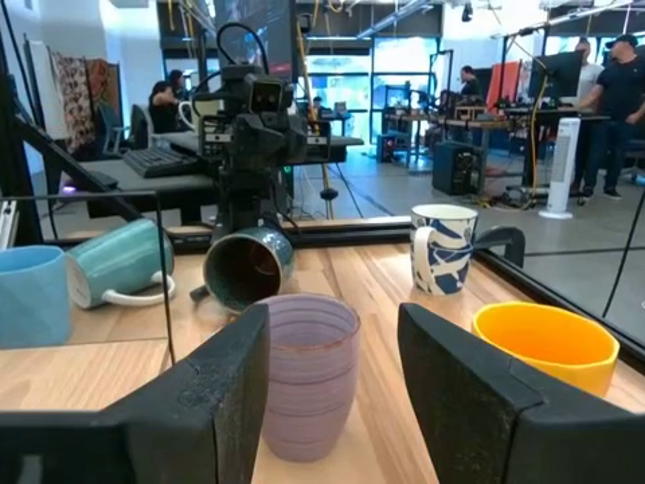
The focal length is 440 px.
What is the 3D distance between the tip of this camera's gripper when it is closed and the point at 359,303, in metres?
0.46

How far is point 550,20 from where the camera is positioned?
194.23 inches

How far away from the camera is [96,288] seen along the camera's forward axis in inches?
20.88

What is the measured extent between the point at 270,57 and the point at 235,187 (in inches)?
27.08

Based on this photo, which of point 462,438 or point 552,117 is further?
point 552,117

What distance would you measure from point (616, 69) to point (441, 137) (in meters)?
1.81

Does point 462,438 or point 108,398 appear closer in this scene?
point 462,438

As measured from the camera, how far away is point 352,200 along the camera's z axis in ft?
13.25

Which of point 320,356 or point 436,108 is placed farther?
point 436,108

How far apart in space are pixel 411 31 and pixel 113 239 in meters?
5.61

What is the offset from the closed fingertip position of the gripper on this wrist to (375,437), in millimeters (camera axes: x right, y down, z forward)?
(36, 131, 226)

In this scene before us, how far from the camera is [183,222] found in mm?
1063

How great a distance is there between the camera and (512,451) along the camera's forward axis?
6.2cm

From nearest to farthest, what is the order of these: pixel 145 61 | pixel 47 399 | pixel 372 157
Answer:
pixel 47 399
pixel 145 61
pixel 372 157

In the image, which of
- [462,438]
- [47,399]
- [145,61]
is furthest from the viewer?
[145,61]

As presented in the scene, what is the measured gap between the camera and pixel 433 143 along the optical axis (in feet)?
18.01

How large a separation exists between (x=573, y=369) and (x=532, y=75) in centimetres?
484.5

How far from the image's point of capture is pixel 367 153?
19.332ft

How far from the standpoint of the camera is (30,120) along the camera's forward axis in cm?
65.8

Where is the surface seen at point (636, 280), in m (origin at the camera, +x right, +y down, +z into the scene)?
(2.079, 0.256, 2.995)

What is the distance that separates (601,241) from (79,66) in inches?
202.40

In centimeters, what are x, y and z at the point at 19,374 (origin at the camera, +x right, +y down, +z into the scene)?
(-24.2, 10.6, 33.1)

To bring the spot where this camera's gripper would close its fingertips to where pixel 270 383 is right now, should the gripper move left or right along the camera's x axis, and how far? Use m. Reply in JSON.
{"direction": "left", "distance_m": 0.038}

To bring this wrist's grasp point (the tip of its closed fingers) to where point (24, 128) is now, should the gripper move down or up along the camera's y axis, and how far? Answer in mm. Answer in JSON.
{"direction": "up", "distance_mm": 196}

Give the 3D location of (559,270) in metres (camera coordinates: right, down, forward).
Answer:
(1.594, 0.196, 3.022)

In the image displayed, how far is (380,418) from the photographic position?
14.09 inches

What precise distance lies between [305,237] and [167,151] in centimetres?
68.4
